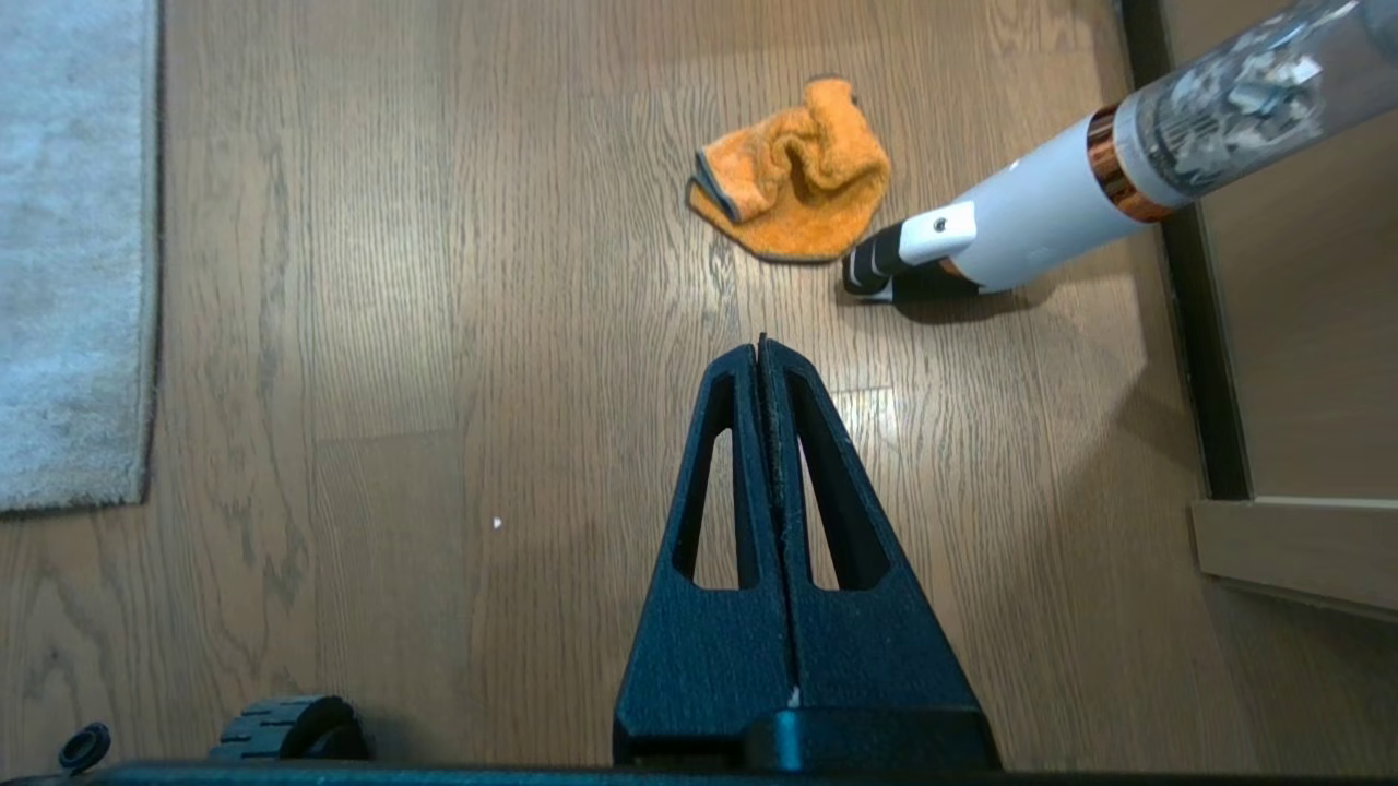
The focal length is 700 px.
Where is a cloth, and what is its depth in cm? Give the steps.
Position in the image: (794, 173)
Edges: (722, 233), (877, 137)
Size in the image = sqrt((877 - 722)^2 + (233 - 137)^2) = 182 px
Actual size: about 15.2 cm
Distance = focal length * actual size / size in the image = 700 * 15.2 / 182 = 58.5 cm
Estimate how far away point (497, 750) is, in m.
0.574
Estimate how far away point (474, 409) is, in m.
0.615
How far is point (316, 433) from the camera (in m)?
0.617
